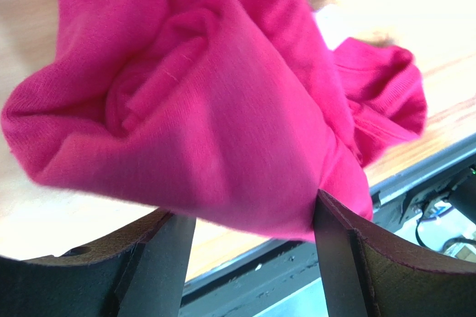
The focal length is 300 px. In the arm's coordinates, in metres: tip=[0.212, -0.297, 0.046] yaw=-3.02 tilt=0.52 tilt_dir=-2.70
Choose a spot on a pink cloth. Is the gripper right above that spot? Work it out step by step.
Pink cloth: pixel (195, 113)
Spot straight below the gripper: (254, 196)
Gap right in the image ≈ -0.024 m
Gap up in the image ≈ 0.058 m
Image right, in the arm's axes = (cos(yaw), sin(yaw)) = (cos(-3.02), sin(-3.02)) = (-0.993, -0.121)
Image up, in the arm's axes = (-sin(yaw), cos(yaw)) = (0.121, -0.993)
Move = gap right * image right + gap up * image up = -0.024 * (-0.993, -0.121) + 0.058 * (0.121, -0.993) = (0.031, -0.055) m
Target = tip + move = (0.212, -0.297) + (0.031, -0.055) = (0.243, -0.352) m
Distance to move = sqrt(0.031^2 + (-0.055)^2) = 0.063 m
Lined up (within 0.02 m)? 0.063 >= 0.02, so no
